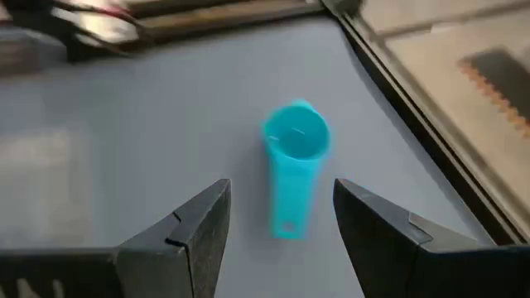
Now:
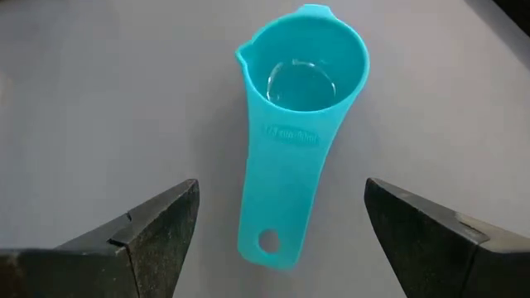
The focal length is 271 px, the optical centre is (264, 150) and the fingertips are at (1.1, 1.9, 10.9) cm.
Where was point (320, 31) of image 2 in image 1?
[305, 115]
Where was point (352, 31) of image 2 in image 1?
[321, 117]
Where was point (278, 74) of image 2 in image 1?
[283, 137]
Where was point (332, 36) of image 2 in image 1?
[311, 118]
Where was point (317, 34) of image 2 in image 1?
[304, 116]
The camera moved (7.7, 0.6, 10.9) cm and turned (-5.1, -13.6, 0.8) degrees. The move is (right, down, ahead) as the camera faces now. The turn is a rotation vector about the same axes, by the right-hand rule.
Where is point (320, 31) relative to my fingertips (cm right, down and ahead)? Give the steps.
Match in image 1: (305, 115)
Lens distortion: small
Without the rotation = (305, 115) rotated by (5.1, 13.6, -0.8) degrees = (375, 86)
Parallax in x = 375 − 320 = 55 px
Pixels from centre = 375 − 264 = 111 px
Depth = (focal length × move right − pixels from centre × move ahead) ÷ parallax = (271 × 7.7 − 111 × 10.9) ÷ 55 = (2086.7 − 1209.9) ÷ 55 = 876.8 ÷ 55 = 15.9 cm
Right of the camera = (x − centre x) × depth ÷ focal length = (320 − 264) × 15.9 ÷ 271 = 3.3 cm
Down from the camera = (y − centre y) × depth ÷ focal length = (31 − 150) × 15.9 ÷ 271 = -7.0 cm
From the fingertips = (right, down, depth) − fingertips = (3.3, -7.0, 15.9) − (1.1, 1.9, 10.9) = (2.2, -8.9, 5.0) cm
Is that point where the fingertips would close? no
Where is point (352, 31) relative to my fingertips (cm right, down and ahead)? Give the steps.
Match in image 1: (321, 117)
Lens distortion: small
Without the rotation = (321, 117) rotated by (5.1, 13.6, -0.8) degrees = (394, 87)
Parallax in y = 87 − 31 = 56 px
Pixels from centre = 87 − 150 = -63 px
Depth = (focal length × move down − pixels from centre × move ahead) ÷ parallax = (271 × 0.6 − (-63) × 10.9) ÷ 56 = (162.6 − (-686.7)) ÷ 56 = 849.3 ÷ 56 = 15.2 cm
Right of the camera = (x − centre x) × depth ÷ focal length = (352 − 264) × 15.2 ÷ 271 = 4.9 cm
Down from the camera = (y − centre y) × depth ÷ focal length = (31 − 150) × 15.2 ÷ 271 = -6.7 cm
From the fingertips = (right, down, depth) − fingertips = (4.9, -6.7, 15.2) − (1.1, 1.9, 10.9) = (3.8, -8.6, 4.3) cm
Is that point where the fingertips would close? no
